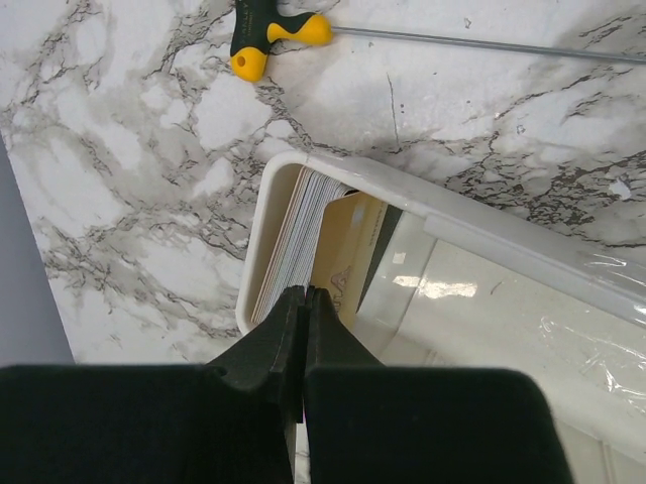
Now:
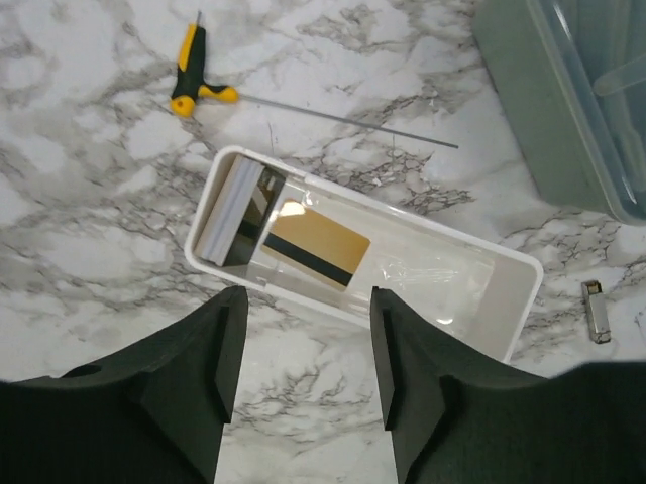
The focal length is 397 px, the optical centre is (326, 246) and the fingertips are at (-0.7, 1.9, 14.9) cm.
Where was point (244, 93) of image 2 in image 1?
[344, 21]
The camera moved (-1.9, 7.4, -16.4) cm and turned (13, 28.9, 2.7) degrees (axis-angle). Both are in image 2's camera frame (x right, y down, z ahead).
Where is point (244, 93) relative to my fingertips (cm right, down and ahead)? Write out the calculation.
In image 1: (344, 21)
Lens distortion: small
Corrected for the turn = (344, 21) rotated by (-13, -28.9, -2.7) degrees = (129, 116)
Parallax in x = 129 − 244 = -115 px
Pixels from centre = 129 − 326 = -197 px
Depth = (focal length × move right − pixels from centre × move ahead) ÷ parallax = (397 × (-1.9) − (-197) × (-16.4)) ÷ (-115) = (-754.3 − 3230.8) ÷ (-115) = -3985.1 ÷ (-115) = 34.7 cm
Right of the camera ≈ -7.2 cm
Down from the camera ≈ -13.5 cm
Offset = (right, down, depth) − fingertips = (-7.2, -13.5, 34.7) − (-0.7, 1.9, 14.9) = (-6.5, -15.4, 19.8) cm
Would the fingertips close on that exact spot? no
